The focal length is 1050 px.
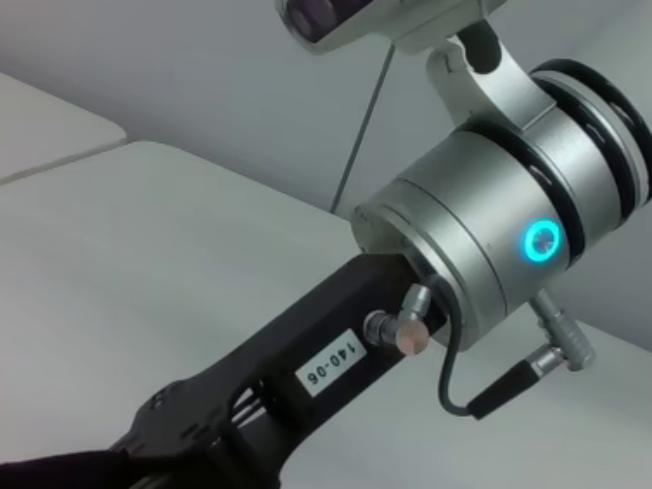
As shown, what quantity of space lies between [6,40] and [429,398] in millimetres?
504

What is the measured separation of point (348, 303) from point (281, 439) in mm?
45

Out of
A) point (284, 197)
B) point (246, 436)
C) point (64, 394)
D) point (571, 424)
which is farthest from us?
point (284, 197)

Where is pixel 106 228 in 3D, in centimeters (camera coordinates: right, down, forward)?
(-13.5, -1.0, 64.7)

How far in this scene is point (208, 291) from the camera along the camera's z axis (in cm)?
61.4

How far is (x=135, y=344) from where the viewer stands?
52.5cm

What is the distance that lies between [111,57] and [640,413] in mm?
493

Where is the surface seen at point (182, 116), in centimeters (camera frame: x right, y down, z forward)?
(-11.7, -10.5, 86.0)

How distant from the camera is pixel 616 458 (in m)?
0.592

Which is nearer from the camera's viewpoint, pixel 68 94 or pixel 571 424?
pixel 571 424

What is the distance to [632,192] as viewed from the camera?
34.4 centimetres

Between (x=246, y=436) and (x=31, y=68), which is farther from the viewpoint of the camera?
(x=31, y=68)

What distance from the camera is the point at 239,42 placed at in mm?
830

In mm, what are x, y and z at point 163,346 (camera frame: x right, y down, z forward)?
(-82, 52, 533)

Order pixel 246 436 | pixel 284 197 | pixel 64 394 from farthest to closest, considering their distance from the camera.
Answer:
pixel 284 197, pixel 64 394, pixel 246 436

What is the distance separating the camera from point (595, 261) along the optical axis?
31.98 inches

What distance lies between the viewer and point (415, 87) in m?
0.808

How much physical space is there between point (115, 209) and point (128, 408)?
0.235 meters

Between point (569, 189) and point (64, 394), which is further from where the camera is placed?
point (64, 394)

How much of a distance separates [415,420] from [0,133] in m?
0.369

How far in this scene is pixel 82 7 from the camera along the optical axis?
0.852 metres

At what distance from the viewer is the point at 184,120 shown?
33.86 inches

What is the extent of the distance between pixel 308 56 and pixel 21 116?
22.1cm
